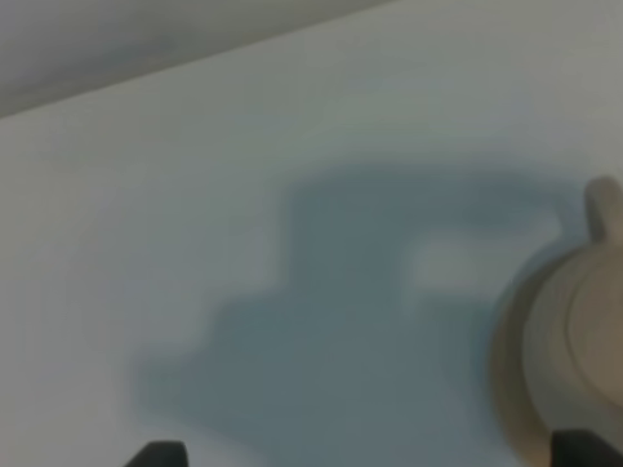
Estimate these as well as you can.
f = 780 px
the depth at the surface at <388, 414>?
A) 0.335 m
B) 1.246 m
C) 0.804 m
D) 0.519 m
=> A
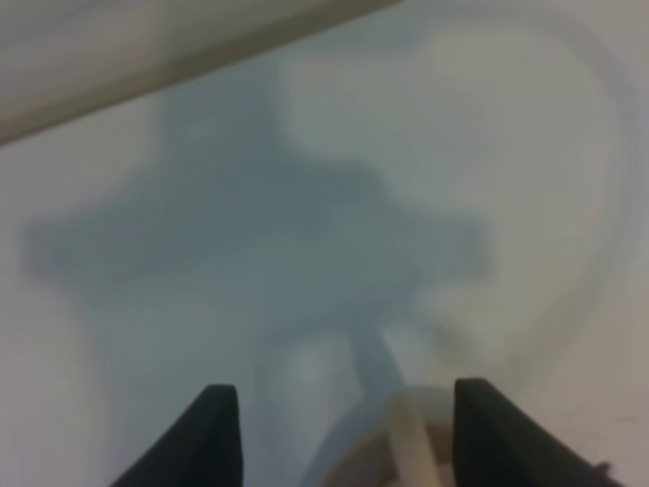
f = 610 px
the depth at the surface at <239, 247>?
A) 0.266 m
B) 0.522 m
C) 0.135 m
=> A
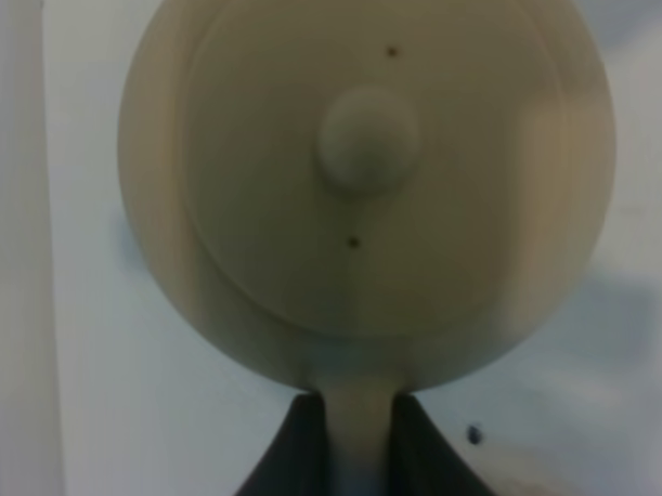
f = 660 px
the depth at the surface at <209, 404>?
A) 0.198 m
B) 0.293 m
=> B
